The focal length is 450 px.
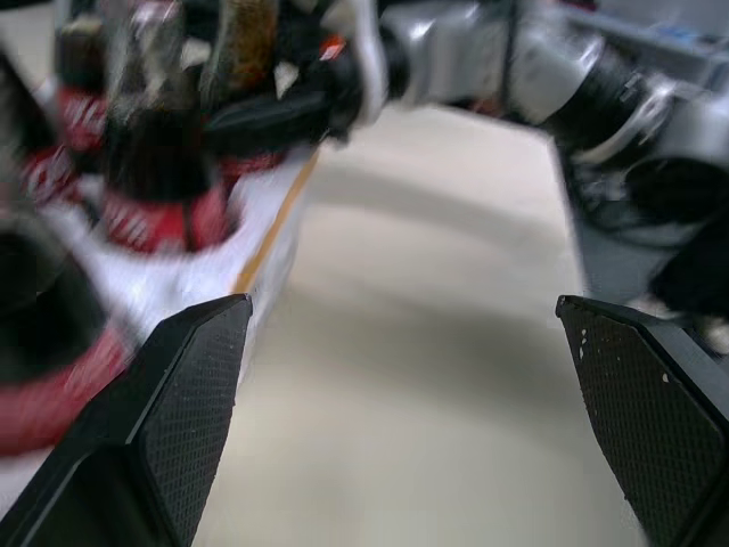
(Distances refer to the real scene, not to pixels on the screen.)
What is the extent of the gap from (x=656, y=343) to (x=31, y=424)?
147 millimetres

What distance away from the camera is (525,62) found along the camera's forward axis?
0.267 metres

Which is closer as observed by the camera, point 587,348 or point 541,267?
point 587,348

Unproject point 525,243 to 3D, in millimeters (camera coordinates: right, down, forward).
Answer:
(150, -31, 421)

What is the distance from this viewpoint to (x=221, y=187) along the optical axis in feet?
0.671

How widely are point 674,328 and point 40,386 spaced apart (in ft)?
0.477

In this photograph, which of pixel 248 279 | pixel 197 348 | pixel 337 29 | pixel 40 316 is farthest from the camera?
pixel 337 29

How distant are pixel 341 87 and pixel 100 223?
0.444 ft

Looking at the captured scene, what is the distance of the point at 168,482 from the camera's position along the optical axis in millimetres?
61

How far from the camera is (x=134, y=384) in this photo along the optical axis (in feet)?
0.204

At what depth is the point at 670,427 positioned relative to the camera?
0.212 ft

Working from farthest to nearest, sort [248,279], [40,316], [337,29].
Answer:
[337,29] → [248,279] → [40,316]

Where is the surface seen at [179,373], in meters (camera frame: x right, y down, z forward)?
(-0.027, 0.014, 0.065)

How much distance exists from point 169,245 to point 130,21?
84 mm

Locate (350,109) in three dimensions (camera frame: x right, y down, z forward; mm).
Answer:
(-8, -92, 247)

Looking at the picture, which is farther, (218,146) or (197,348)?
(218,146)

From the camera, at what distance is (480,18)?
0.266 metres

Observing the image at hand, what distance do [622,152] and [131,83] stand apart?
0.280m

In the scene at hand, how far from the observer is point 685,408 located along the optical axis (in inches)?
2.44

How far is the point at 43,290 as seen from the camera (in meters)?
0.112

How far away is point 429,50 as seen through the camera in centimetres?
26.9

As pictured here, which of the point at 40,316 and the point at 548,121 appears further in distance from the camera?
the point at 548,121

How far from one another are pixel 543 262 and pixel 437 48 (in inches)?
8.46
